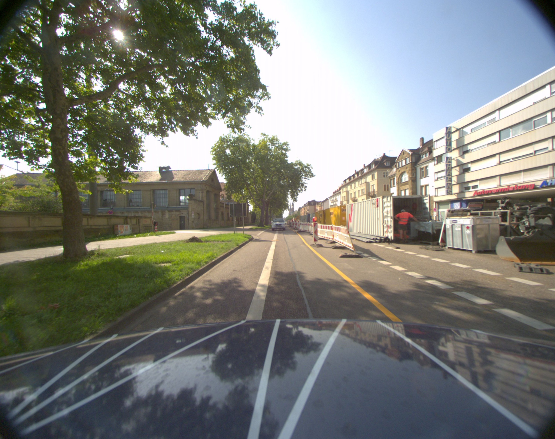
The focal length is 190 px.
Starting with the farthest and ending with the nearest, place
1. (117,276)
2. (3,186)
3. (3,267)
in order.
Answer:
(3,186) → (3,267) → (117,276)

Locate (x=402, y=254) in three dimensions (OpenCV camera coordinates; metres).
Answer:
(5.08, 1.36, 8.01)

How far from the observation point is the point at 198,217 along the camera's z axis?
31316 millimetres

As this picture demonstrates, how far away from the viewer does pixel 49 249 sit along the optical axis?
9.88 metres

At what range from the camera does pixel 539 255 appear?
5.85 m

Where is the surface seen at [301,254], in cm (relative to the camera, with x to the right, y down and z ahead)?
(107, 152, 903)

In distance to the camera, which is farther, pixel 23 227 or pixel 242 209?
pixel 242 209

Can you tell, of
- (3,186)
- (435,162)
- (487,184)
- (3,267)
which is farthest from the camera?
(435,162)

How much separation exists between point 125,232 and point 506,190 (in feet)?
134

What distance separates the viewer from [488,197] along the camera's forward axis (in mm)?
27731

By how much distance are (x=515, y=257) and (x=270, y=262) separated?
782 cm

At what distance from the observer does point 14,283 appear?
15.1ft

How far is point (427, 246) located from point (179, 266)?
11.2m

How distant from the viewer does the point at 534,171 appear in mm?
21253

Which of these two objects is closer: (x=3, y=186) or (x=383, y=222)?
(x=383, y=222)

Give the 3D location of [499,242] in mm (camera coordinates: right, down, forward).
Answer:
(6840, 647, 6036)

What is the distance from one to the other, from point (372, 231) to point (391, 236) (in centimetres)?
228

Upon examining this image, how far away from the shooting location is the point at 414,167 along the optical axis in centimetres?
3909

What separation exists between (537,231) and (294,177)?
3944 cm

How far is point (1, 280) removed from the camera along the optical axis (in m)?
4.82

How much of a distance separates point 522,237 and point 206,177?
35.4 metres

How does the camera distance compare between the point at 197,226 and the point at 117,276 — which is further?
the point at 197,226

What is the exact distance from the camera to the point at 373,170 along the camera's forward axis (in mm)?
57036
